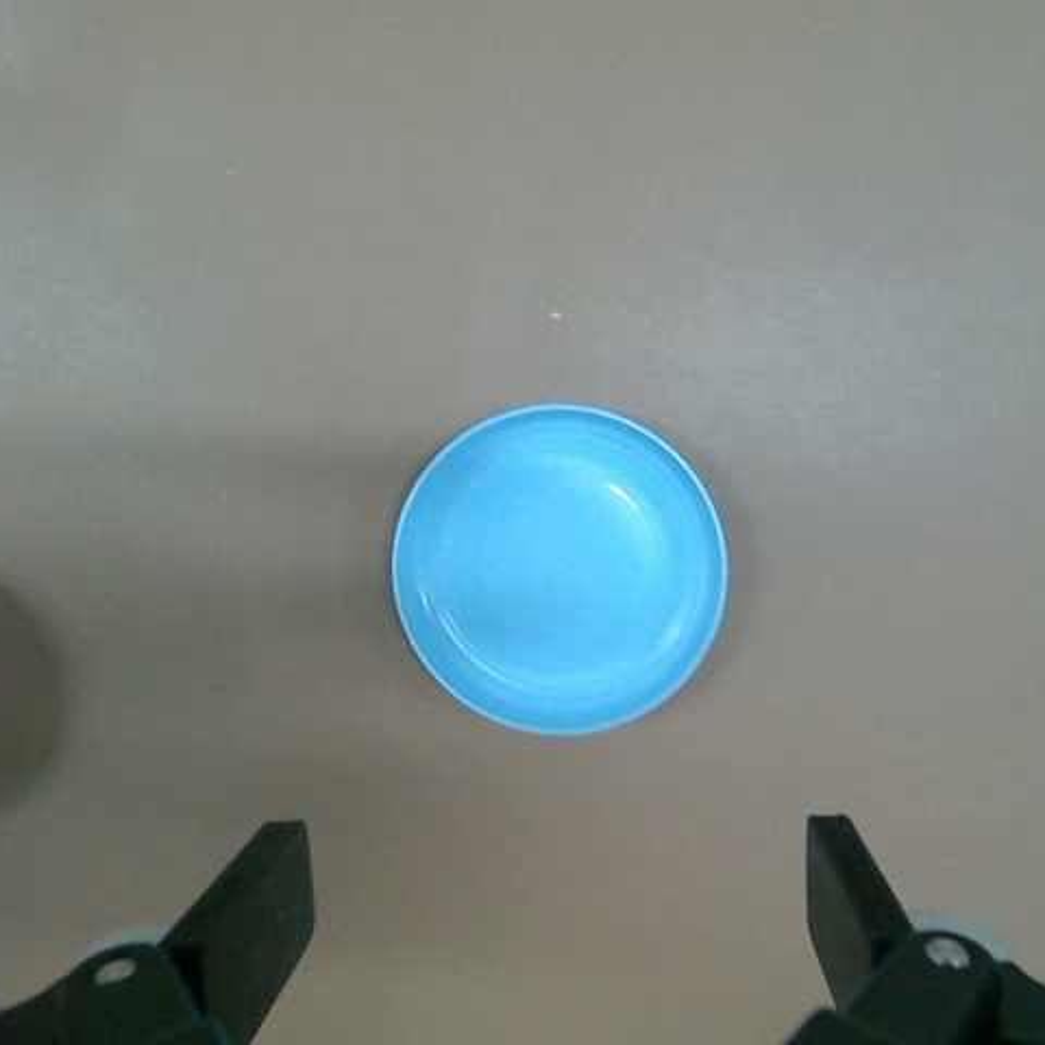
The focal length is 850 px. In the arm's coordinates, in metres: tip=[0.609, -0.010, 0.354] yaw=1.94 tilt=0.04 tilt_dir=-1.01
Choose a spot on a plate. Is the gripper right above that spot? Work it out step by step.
Plate: at (558, 549)
Going straight down, the gripper lands at: (612, 553)
Error right in the picture ~ -0.032 m
Error up in the picture ~ 0.003 m
Picture right, in the arm's axes = (cos(yaw), sin(yaw)) = (cos(1.94), sin(1.94)) = (-0.361, 0.933)
Picture up, in the arm's axes = (-sin(yaw), cos(yaw)) = (-0.933, -0.361)
Move = error right * picture right + error up * picture up = -0.032 * (-0.361, 0.933) + 0.003 * (-0.933, -0.361) = (0.009, -0.031) m
New position = tip + move = (0.609, -0.010) + (0.009, -0.031) = (0.618, -0.041) m
Length of the move = sqrt(0.009**2 + (-0.031)**2) = 0.032 m
Lined up (within 0.02 m)? 0.032 >= 0.02, so no
